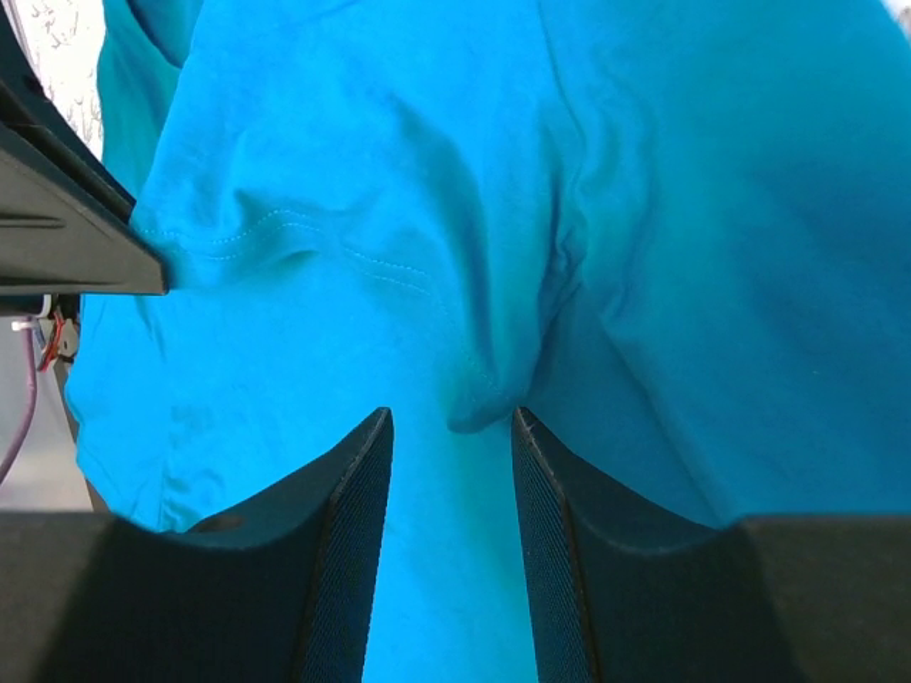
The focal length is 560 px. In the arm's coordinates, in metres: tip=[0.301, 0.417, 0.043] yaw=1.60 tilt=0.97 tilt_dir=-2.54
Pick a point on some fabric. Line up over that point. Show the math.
Fabric: at (621, 216)
Spot straight below the gripper: (472, 413)
Offset right in the picture ≈ 0.042 m
Offset up in the picture ≈ 0.051 m
Picture right, in the arm's axes = (cos(yaw), sin(yaw)) = (cos(1.60), sin(1.60)) = (-0.029, 1.000)
Picture up, in the arm's axes = (-sin(yaw), cos(yaw)) = (-1.000, -0.029)
Move = offset right · picture right + offset up · picture up = 0.042 · (-0.029, 1.000) + 0.051 · (-1.000, -0.029) = (-0.052, 0.041) m
New position = tip + move = (0.301, 0.417) + (-0.052, 0.041) = (0.249, 0.458) m
Distance to move = √((-0.052)² + 0.041²) = 0.066 m
Lined up before the move (within 0.02 m)? 0.066 ≥ 0.02, so no
